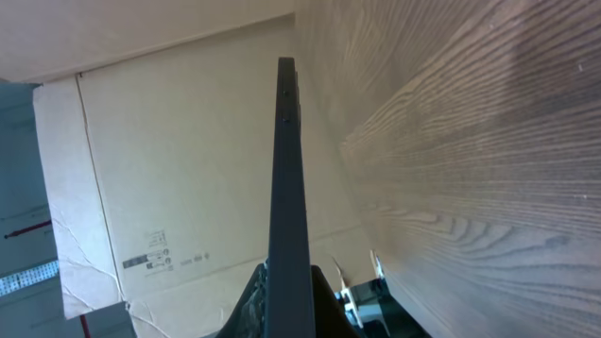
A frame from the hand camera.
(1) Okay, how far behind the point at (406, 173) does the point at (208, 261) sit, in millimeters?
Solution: roughly 371 millimetres
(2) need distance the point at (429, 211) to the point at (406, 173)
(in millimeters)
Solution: roughly 61 millimetres
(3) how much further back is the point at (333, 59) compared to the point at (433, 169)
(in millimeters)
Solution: roughly 241 millimetres
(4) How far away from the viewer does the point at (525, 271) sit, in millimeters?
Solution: roughly 253 millimetres
